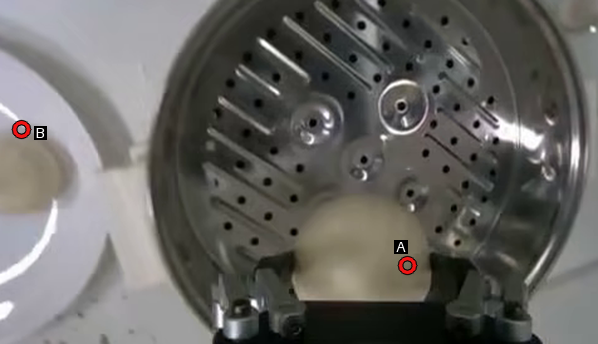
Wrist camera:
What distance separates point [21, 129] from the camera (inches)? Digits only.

16.4

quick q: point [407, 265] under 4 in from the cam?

No.

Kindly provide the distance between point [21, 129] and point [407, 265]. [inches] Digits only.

15.1

